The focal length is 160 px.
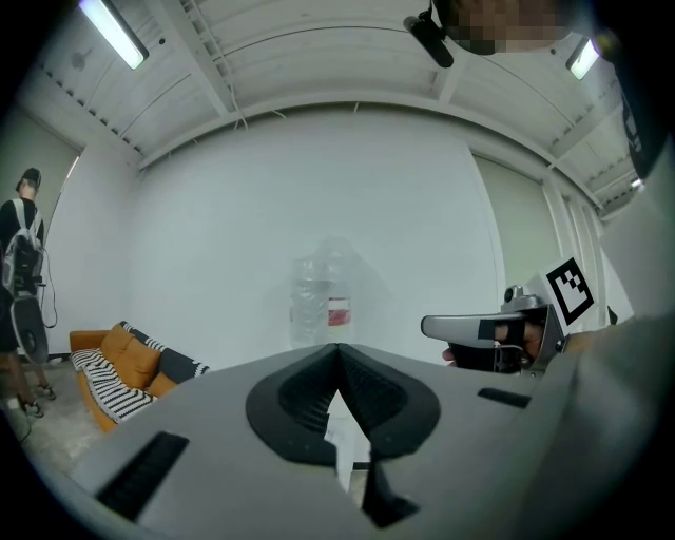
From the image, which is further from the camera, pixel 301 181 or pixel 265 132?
pixel 265 132

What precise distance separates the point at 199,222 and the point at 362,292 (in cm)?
128.8

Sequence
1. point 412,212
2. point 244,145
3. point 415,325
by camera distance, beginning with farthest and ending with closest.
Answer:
point 244,145 → point 412,212 → point 415,325

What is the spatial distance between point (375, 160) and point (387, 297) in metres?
0.879

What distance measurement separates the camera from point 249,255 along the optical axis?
2.903 feet

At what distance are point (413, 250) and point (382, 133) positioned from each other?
0.946 m

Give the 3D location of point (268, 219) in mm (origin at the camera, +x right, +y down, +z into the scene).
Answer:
(-426, -294, 912)

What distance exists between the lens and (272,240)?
0.886 metres

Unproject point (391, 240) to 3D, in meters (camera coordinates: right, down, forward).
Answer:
(0.291, -0.144, 0.828)

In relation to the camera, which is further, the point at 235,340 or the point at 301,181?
the point at 301,181

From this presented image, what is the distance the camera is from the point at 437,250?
80.3 cm

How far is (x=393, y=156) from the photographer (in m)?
0.927

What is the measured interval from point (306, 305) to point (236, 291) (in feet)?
1.898

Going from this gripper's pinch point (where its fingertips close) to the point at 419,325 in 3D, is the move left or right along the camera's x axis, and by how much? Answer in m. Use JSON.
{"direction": "right", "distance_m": 0.413}

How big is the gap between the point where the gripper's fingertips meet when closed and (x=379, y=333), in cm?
73.0

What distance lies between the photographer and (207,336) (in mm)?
824

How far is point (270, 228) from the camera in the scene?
0.901m

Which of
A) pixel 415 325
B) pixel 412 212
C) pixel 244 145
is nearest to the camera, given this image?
pixel 415 325

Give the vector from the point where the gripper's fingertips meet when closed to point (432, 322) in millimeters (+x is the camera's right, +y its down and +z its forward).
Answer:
(99, 8, 49)

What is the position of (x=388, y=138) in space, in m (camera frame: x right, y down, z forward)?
(0.377, -0.959, 0.962)

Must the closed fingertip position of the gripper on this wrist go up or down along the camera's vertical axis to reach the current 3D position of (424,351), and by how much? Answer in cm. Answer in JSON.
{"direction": "down", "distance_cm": 39.1}

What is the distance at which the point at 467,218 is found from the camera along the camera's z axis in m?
0.822

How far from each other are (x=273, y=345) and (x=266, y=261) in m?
0.474

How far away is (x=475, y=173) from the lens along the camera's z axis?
34.60 inches

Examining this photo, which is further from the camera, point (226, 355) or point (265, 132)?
point (265, 132)

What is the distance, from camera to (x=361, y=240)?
841 millimetres

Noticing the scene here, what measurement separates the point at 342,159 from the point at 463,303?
1.161m
